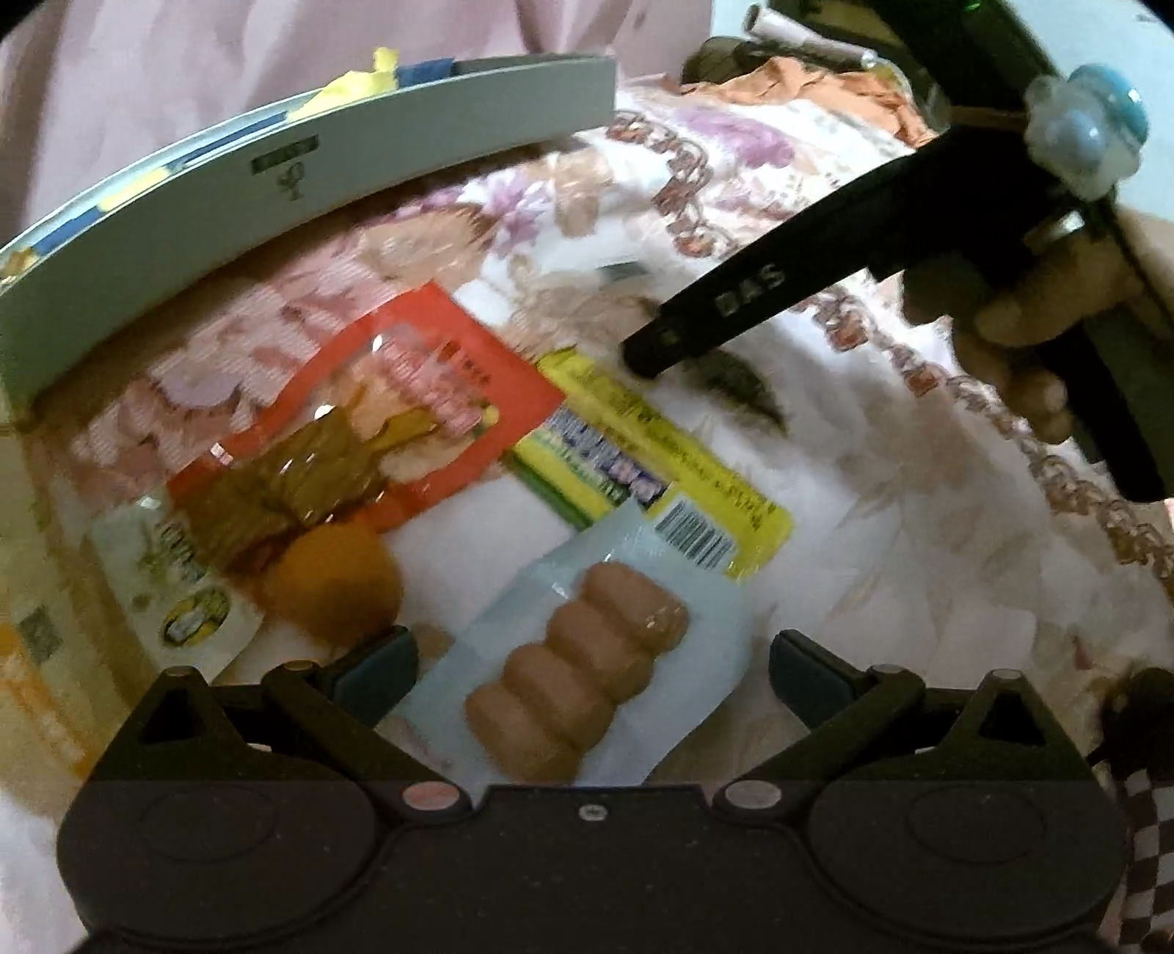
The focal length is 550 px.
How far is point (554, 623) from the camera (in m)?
0.142
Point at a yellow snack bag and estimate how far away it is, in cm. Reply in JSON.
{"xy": [605, 448], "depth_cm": 17.6}
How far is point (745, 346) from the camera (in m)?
0.232
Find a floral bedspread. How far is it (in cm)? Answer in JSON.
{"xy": [952, 548], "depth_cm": 16.8}
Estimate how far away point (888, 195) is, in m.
0.101
